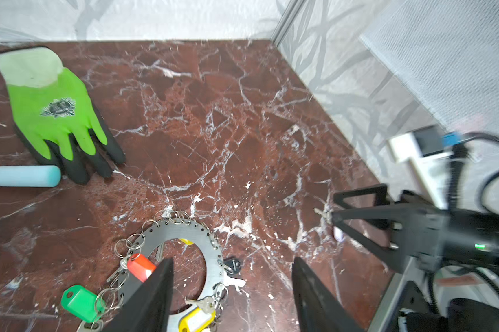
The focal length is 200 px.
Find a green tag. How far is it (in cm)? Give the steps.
Location: (78, 298)
Endpoints: (64, 291), (101, 315)
Apparent size = √((101 − 64)² + (315 − 291)²) = 44 px
True size ≈ 4.9 cm
Depth = focal length × true size / apparent size = 200 × 4.9 / 44 = 22.3 cm
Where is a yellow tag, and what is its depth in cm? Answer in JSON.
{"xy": [195, 321], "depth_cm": 24.8}
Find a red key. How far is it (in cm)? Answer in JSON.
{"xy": [141, 267], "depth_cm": 25.4}
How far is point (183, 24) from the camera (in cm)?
50.4
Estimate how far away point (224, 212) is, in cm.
34.3
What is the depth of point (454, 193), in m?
0.21
